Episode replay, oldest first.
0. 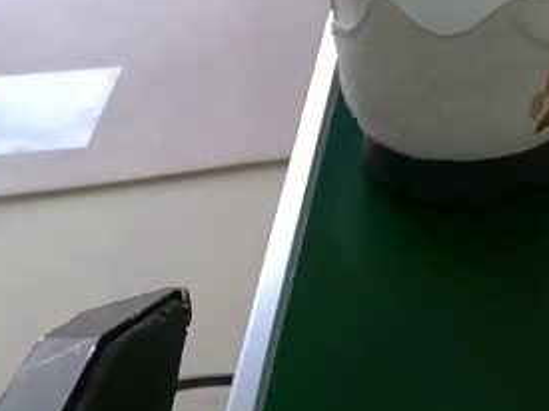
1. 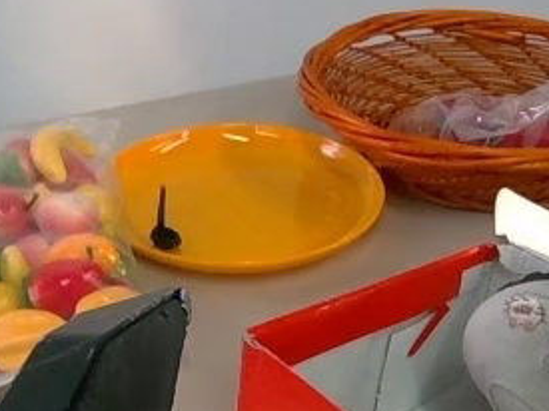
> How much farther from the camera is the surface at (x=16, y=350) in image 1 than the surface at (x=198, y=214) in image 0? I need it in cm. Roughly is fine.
5
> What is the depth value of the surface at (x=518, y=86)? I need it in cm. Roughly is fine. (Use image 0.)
16
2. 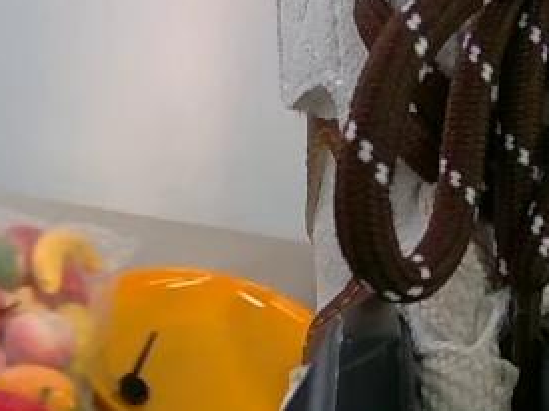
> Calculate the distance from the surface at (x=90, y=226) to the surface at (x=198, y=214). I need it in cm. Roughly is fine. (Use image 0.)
4
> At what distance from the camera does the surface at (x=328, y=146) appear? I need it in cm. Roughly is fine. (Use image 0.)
19
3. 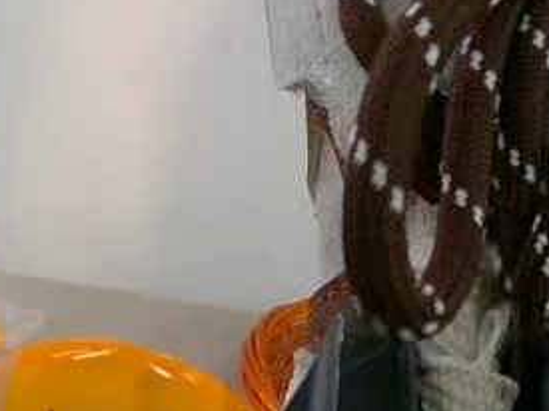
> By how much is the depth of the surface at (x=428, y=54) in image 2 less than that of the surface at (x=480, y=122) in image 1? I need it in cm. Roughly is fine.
38
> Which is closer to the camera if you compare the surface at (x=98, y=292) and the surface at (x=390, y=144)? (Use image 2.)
surface at (x=390, y=144)
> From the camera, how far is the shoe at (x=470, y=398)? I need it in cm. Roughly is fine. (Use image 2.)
7
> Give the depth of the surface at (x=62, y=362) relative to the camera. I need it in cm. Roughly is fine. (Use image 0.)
8
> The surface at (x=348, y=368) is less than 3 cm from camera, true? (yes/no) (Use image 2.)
no
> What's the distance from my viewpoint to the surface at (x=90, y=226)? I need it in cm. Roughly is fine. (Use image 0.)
28
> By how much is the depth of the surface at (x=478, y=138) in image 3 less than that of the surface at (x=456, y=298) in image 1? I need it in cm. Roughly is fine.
23
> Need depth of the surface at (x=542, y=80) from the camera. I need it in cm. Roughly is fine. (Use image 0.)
16
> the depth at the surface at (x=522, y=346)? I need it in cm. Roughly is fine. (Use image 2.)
8
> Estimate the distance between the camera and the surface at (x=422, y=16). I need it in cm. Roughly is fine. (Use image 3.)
7
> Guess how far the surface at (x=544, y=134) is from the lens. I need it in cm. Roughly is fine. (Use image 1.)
47
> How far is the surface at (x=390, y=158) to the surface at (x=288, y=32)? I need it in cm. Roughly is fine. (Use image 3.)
4
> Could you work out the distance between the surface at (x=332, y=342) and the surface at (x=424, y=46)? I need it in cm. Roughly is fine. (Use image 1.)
39
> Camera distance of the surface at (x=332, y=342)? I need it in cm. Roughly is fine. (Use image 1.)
28
